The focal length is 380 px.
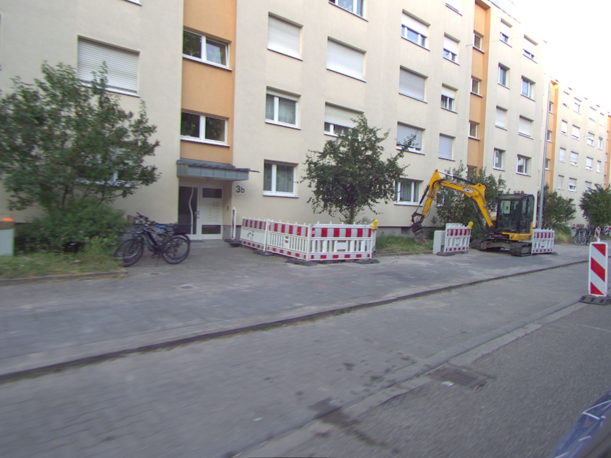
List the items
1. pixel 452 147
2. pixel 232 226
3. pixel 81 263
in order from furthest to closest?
pixel 452 147 → pixel 232 226 → pixel 81 263

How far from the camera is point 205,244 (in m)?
12.9

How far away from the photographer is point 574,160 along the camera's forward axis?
41.8m

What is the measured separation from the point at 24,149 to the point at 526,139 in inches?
1212

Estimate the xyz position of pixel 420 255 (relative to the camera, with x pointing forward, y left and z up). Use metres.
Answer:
(13.61, -4.04, -0.91)

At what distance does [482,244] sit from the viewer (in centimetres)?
1706

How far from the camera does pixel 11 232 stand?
319 inches

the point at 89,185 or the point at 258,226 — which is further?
the point at 258,226

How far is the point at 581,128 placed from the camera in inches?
1690

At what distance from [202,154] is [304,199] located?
466cm

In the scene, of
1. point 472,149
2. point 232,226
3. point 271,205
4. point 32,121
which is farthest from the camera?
point 472,149

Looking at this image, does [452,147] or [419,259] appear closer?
[419,259]

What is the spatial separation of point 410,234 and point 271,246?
9041 millimetres

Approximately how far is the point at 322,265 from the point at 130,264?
476 centimetres

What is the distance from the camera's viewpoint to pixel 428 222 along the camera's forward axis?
71.0ft

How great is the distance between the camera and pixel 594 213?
3858cm

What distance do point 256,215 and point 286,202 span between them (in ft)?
5.04

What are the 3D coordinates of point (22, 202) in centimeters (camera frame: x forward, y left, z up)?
(931, 717, 65)

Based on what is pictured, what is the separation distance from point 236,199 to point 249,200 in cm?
56

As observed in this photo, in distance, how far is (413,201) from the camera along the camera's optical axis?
69.1 ft

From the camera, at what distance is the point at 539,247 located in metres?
16.9

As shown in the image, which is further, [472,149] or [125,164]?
[472,149]

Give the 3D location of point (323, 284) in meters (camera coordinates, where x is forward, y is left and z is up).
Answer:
(7.76, -0.36, -1.08)
